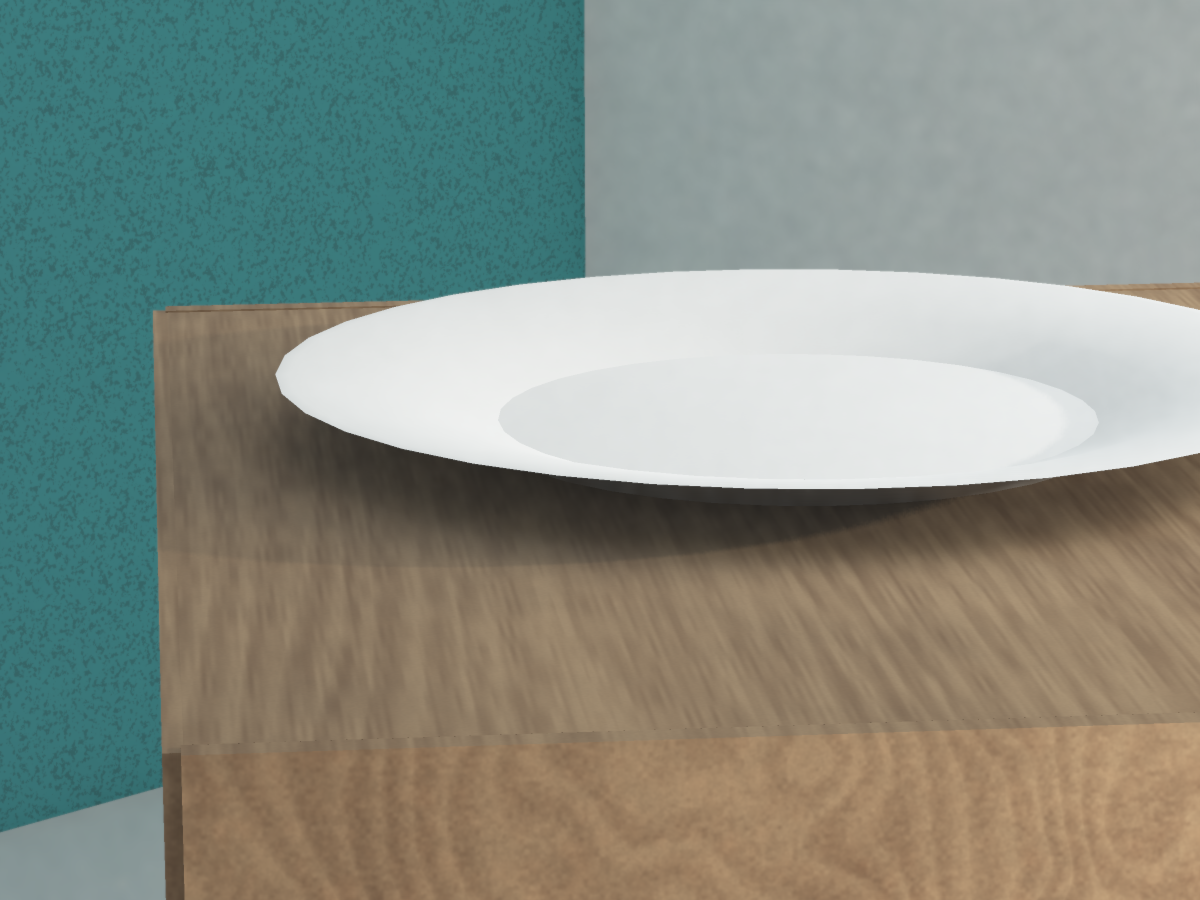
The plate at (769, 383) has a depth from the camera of 112 centimeters.
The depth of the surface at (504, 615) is 92 centimeters.
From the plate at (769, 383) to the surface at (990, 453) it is 9 centimeters.
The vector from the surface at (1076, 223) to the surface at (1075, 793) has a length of 379 centimeters.
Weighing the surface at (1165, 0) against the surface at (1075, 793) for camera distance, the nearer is the surface at (1075, 793).
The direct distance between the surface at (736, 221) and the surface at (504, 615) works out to 403 centimeters.
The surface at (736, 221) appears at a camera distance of 494 centimeters.
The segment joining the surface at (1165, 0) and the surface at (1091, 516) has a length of 353 centimeters.
